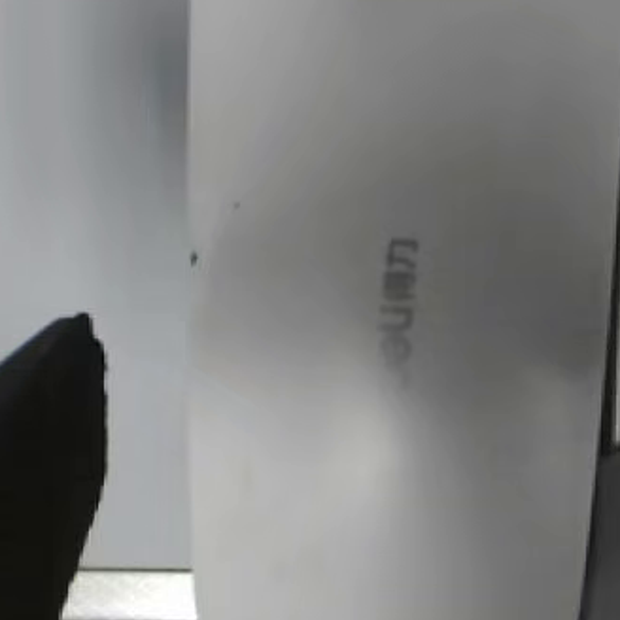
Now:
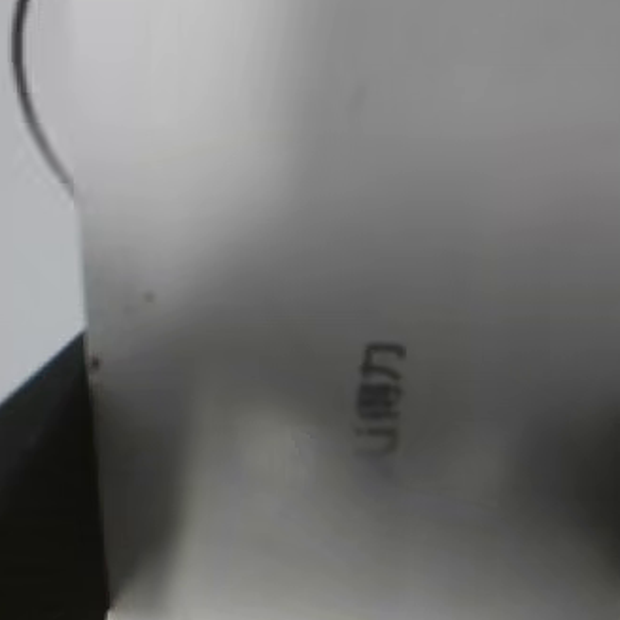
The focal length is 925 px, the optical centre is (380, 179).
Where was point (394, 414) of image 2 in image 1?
moved
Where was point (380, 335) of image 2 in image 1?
moved
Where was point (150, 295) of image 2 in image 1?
moved
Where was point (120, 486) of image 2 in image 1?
on the gripper
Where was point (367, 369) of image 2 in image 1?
moved
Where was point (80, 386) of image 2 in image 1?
on the gripper
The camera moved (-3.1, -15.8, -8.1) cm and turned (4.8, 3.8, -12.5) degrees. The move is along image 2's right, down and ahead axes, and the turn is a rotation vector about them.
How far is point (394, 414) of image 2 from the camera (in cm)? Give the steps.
Match in image 1: it moved, so can't triangulate
Estimated depth ≈ 9.7 cm
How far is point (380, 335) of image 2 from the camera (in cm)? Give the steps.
Match in image 1: it moved, so can't triangulate
Estimated depth ≈ 9.5 cm
